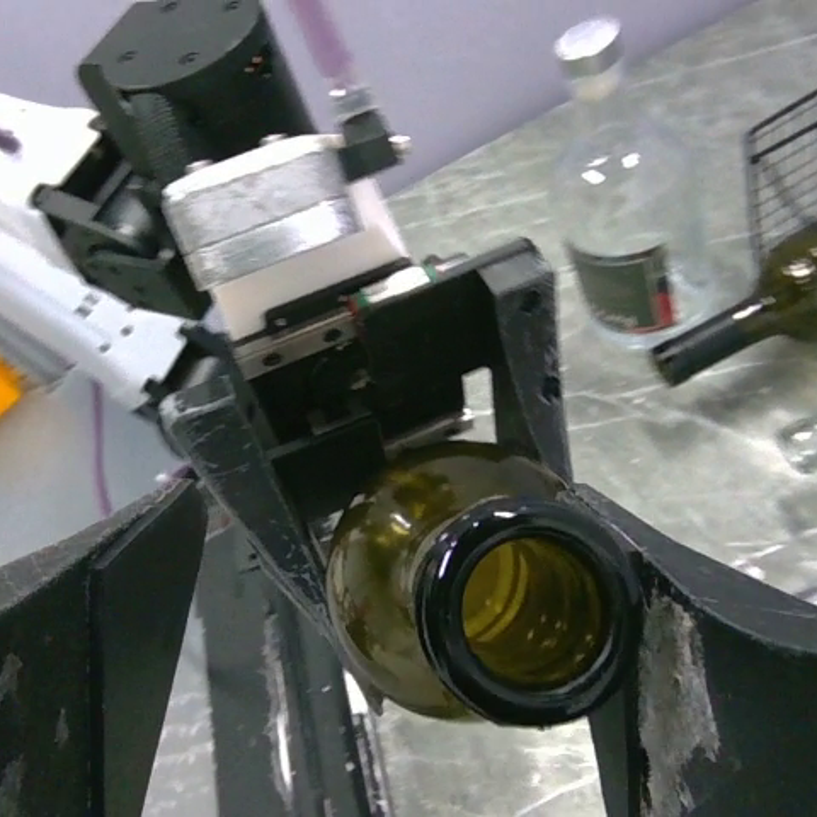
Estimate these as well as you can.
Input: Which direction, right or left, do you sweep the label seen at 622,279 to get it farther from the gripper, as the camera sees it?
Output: Right
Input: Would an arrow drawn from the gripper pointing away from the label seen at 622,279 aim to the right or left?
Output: Left
